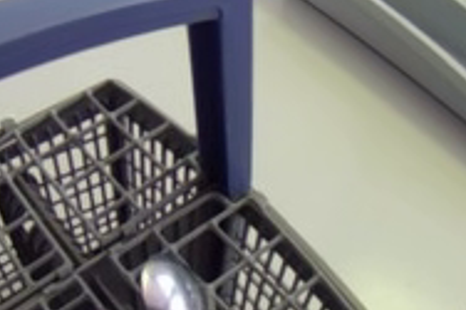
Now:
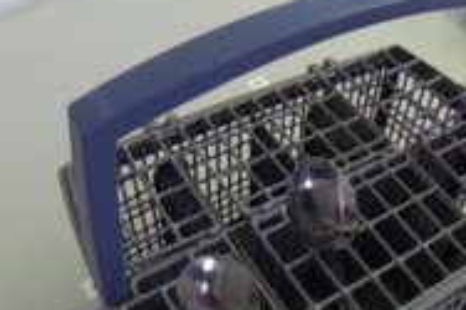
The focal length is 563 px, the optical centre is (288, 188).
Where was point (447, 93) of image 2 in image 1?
[178, 148]
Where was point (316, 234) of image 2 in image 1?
out of view
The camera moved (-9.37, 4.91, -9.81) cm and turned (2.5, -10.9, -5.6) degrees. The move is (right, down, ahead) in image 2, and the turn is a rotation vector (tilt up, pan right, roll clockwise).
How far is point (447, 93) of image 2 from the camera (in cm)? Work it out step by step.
In image 1: (178, 148)
Lens distortion: too large to triangulate
Estimated depth ≈ 31.9 cm
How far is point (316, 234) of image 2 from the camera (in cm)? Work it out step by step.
In image 1: out of view, so can't triangulate
Estimated depth ≈ 22.6 cm
